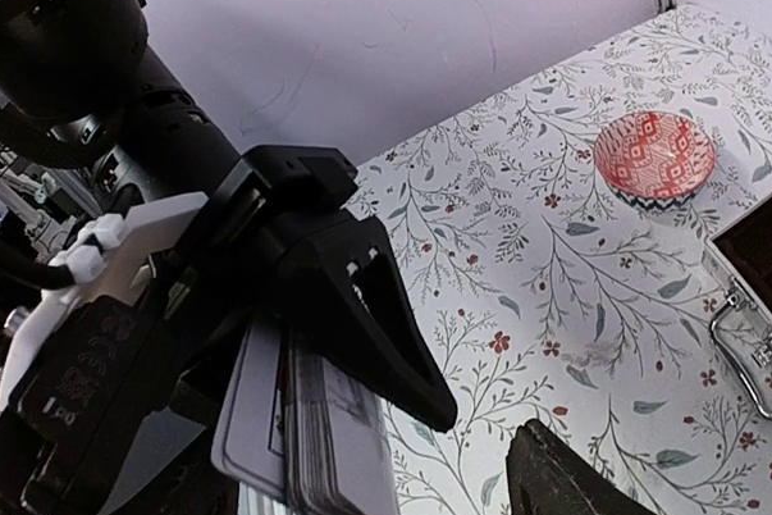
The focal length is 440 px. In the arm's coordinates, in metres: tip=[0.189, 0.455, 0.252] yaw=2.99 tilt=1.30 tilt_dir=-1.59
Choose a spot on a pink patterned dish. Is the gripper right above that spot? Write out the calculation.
Pink patterned dish: at (653, 156)
Where the gripper would land: (378, 451)
Gap right in the image ≈ 0.216 m
Gap up in the image ≈ 0.283 m
Image right, in the arm's axes = (cos(yaw), sin(yaw)) = (cos(2.99), sin(2.99)) = (-0.989, 0.151)
Image up, in the arm's axes = (-sin(yaw), cos(yaw)) = (-0.151, -0.989)
Move = gap right × image right + gap up × image up = 0.216 × (-0.989, 0.151) + 0.283 × (-0.151, -0.989) = (-0.256, -0.247) m
Target = tip + move = (0.189, 0.455) + (-0.256, -0.247) = (-0.067, 0.208) m
Length of the move = √((-0.256)² + (-0.247)²) = 0.356 m
Lined up (within 0.02 m)? 0.356 ≥ 0.02, so no
